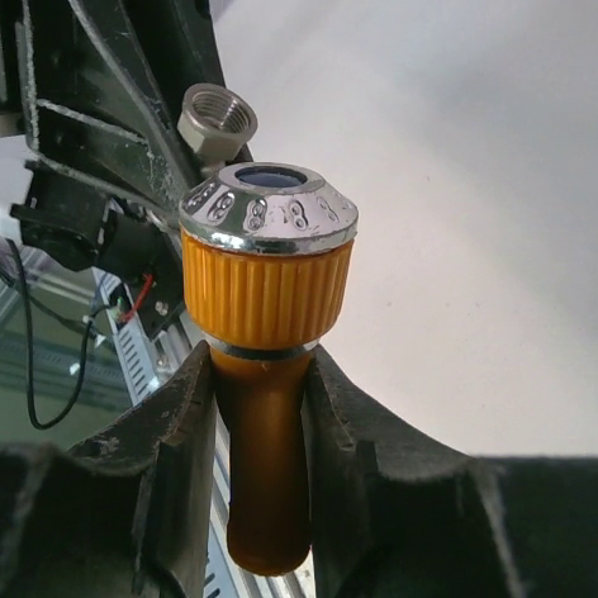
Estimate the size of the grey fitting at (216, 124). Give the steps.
Physical size ≈ 2.6 cm
Edge pixels: (184, 92), (240, 148)
Size in the image = √((240 − 184)² + (148 − 92)²) = 79 px
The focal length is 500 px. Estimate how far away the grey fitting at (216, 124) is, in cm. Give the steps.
Depth = focal length × physical size ÷ size in the image = 500 × 2.6 ÷ 79 = 16.5 cm
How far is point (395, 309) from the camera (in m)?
0.346
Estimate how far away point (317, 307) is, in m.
0.106
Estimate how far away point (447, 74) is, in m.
0.385
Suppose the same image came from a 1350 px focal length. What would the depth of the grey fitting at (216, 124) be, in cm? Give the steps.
Depth = focal length × physical size ÷ size in the image = 1350 × 2.6 ÷ 79 = 44.4 cm
